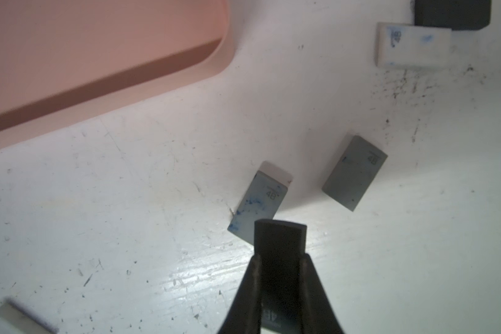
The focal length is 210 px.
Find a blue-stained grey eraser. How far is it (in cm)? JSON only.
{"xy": [266, 192], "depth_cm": 14.6}
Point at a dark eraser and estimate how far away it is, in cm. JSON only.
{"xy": [455, 6], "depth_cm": 13.7}
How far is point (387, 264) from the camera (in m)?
0.156
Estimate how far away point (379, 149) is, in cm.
14.2
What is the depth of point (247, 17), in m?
0.146
